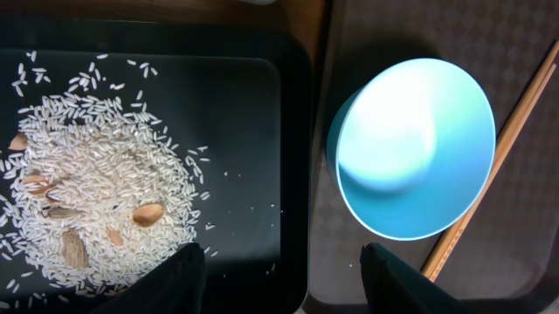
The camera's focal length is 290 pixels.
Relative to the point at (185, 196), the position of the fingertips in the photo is lower.
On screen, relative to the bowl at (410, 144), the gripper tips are lower.
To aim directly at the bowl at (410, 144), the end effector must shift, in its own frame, down.
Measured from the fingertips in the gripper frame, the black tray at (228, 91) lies 1.4 inches to the left, 1.1 inches up and 4.9 inches forward.
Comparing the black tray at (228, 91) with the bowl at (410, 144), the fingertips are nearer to the black tray.
